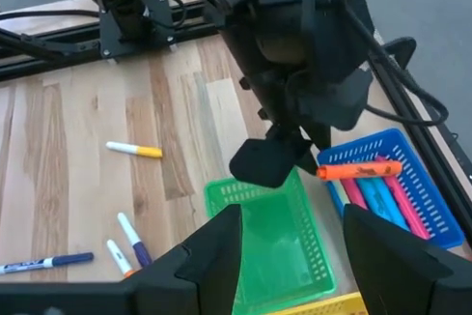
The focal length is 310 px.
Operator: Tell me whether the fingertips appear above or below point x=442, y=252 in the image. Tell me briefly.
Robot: In the image, the fingertips are above point x=442, y=252.
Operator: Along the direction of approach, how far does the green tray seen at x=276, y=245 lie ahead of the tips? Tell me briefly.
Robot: Around 9.2 inches forward.
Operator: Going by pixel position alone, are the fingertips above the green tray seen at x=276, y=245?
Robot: Yes.
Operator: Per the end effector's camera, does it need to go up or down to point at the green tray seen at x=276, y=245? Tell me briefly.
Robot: Shift down, then it points at the green tray seen at x=276, y=245.
